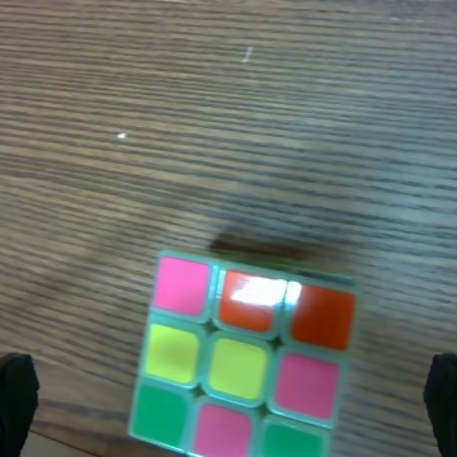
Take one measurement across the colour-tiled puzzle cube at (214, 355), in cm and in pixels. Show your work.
Physical span ≈ 5.5 cm
Endpoints: (144, 343), (344, 377)
Span in pixels = √((344 - 144)² + (377 - 343)²) = 203 px
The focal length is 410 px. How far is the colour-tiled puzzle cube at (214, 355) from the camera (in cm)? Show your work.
Distance = focal length · physical span / span in pixels = 410 · 5.5 / 203 = 11.1 cm
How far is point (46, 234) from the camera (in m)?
0.192
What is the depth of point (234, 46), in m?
0.173
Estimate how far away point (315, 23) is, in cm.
16.5
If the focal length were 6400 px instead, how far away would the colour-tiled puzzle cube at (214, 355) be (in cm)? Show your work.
Distance = focal length · physical span / span in pixels = 6400 · 5.5 / 203 = 173.4 cm
